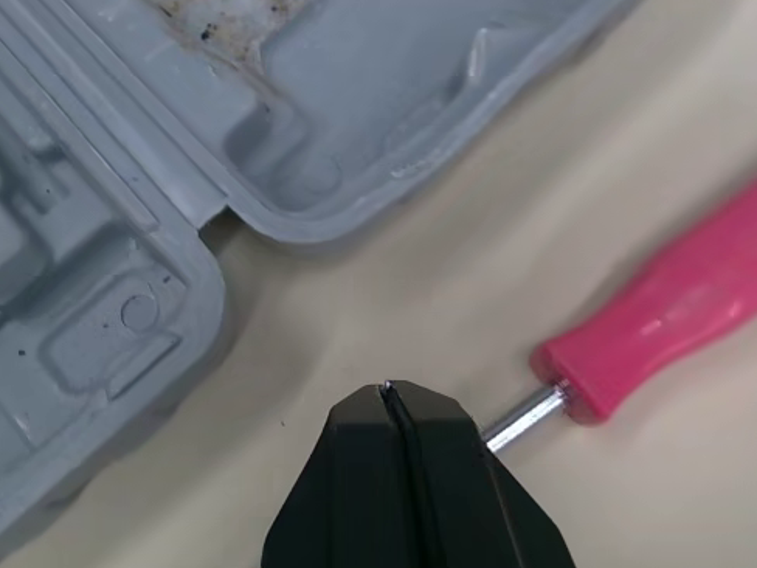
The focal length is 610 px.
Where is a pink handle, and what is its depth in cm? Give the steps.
Location: (717, 277)
Edges: (670, 246), (732, 331)
Apparent span = √((732 − 670)² + (331 − 246)²) = 105 px
Real span ≈ 1.9 cm
Distance from the camera = focal length × real span / apparent span = 610 × 1.9 / 105 = 11.0 cm
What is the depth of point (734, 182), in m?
0.128
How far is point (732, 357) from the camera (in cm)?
12.8
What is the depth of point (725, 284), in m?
0.110
